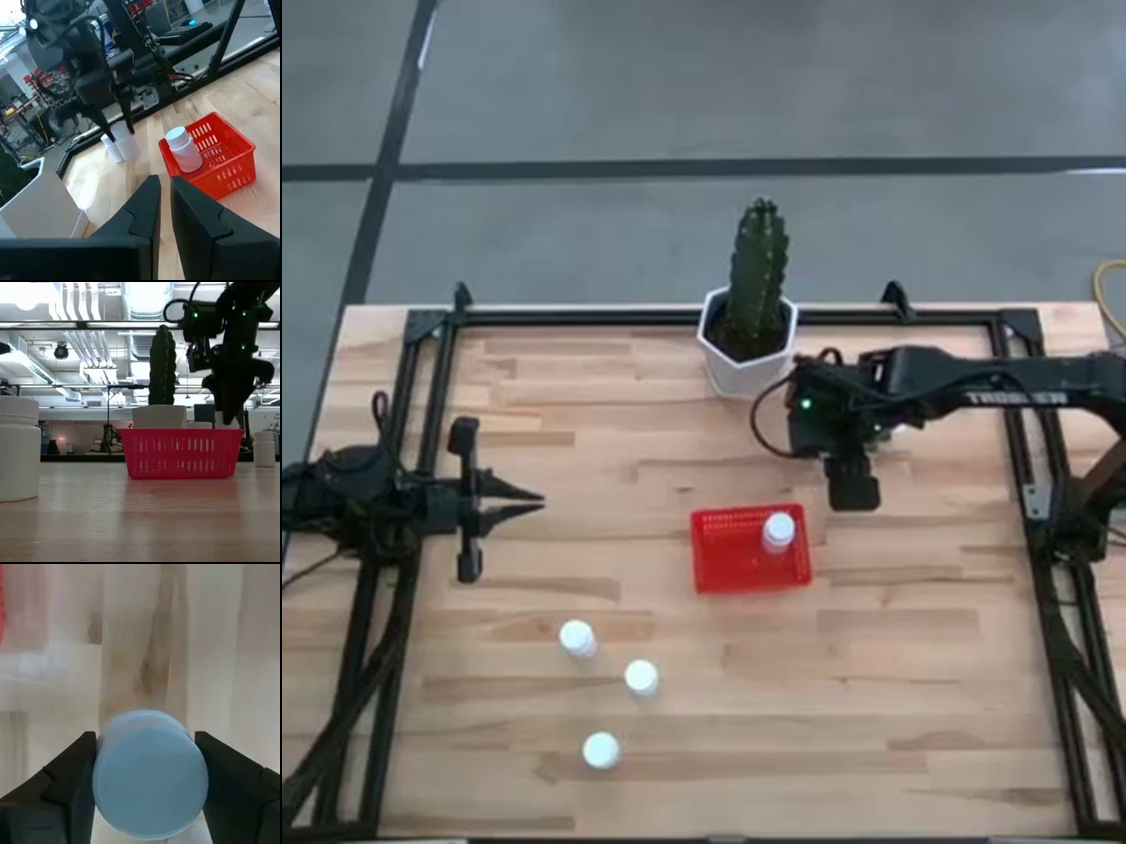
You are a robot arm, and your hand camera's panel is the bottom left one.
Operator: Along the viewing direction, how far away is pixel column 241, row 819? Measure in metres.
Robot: 0.070 metres
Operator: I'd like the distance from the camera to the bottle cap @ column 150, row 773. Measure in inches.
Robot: 3.3 inches
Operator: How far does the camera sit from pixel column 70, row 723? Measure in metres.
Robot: 0.186 metres
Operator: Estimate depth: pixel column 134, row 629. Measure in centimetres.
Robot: 18.4 centimetres
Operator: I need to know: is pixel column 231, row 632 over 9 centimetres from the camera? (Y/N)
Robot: Y
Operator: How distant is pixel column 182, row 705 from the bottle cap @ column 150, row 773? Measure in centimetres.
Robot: 11.8 centimetres
